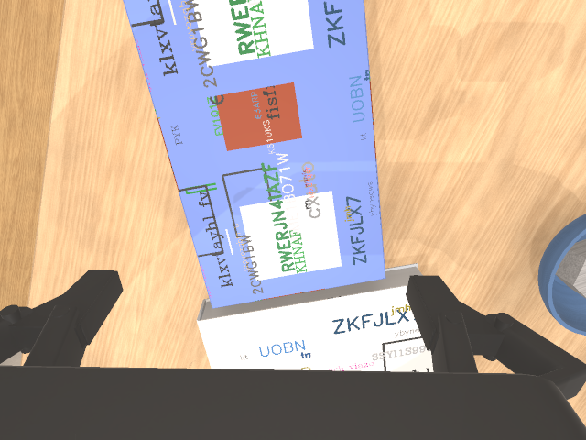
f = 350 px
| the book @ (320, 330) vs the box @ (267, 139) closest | the box |
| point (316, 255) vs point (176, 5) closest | point (176, 5) |
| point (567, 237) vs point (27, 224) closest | point (567, 237) |
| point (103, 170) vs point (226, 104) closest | point (226, 104) |
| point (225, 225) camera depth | 227 mm |
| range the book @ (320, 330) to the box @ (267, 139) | 140 mm |
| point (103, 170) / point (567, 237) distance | 314 mm |
